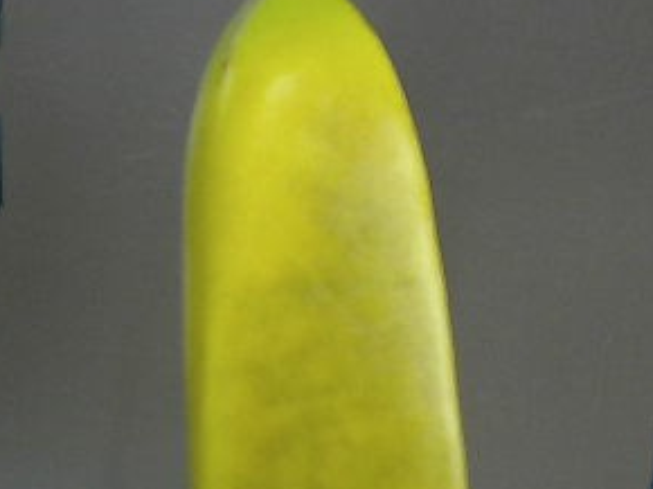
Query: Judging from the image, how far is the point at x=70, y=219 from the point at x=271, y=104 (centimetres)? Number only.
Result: 44.4
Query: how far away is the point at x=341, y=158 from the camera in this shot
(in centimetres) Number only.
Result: 12.7
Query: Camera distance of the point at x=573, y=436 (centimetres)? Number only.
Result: 42.2
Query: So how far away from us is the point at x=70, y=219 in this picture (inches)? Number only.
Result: 21.7
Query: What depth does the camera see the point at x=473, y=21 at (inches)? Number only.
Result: 17.8
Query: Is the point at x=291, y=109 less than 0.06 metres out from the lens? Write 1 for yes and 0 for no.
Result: 0
